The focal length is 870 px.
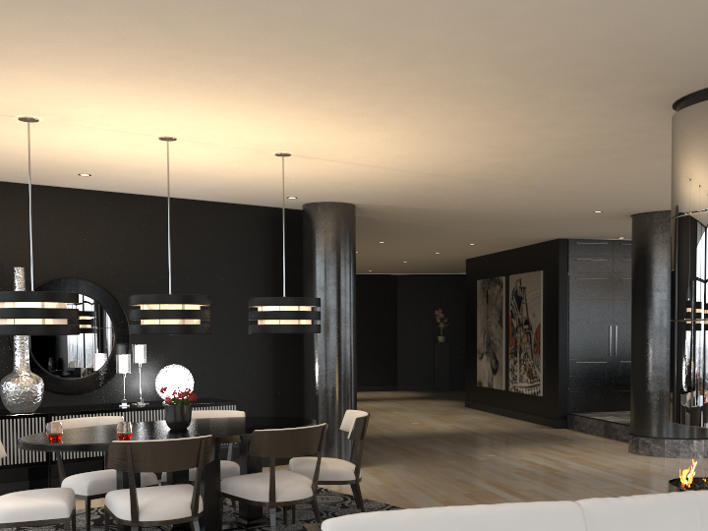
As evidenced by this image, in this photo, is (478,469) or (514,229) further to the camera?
(514,229)

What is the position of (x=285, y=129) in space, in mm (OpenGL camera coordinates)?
(-438, 869, -5771)

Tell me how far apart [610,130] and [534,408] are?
794cm

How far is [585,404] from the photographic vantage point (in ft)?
40.5

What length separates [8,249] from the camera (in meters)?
7.70

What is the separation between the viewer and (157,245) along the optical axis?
27.9ft

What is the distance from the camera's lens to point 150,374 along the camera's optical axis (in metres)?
8.36

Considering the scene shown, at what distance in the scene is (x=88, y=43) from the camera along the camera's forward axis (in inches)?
162

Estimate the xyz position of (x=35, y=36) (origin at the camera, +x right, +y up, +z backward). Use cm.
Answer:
(-140, 99, -402)

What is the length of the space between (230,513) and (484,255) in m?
9.40

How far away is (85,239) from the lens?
26.6 ft

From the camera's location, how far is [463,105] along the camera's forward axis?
203 inches

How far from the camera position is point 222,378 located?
880cm

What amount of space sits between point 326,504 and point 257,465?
991mm

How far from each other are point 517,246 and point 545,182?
5961mm

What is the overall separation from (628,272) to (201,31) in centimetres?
994

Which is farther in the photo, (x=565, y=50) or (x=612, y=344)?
(x=612, y=344)

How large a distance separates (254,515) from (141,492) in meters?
1.11

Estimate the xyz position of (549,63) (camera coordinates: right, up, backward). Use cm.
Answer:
(96, 98, -436)

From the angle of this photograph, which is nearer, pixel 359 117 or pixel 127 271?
pixel 359 117

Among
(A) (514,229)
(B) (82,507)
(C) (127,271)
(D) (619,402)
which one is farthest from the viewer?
(D) (619,402)

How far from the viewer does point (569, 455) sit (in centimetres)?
959

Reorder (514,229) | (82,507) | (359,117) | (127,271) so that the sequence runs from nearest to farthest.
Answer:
(359,117)
(82,507)
(127,271)
(514,229)
